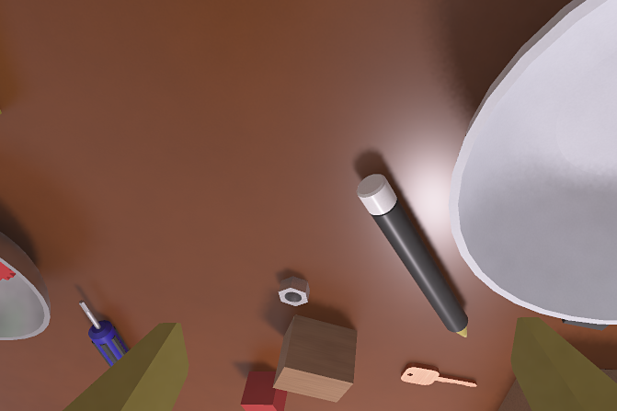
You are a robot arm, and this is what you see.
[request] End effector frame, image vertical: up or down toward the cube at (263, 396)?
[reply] down
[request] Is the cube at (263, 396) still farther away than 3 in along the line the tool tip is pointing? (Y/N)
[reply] Y
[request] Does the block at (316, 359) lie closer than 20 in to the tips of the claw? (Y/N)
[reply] Y
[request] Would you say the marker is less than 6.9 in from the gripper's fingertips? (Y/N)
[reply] Y
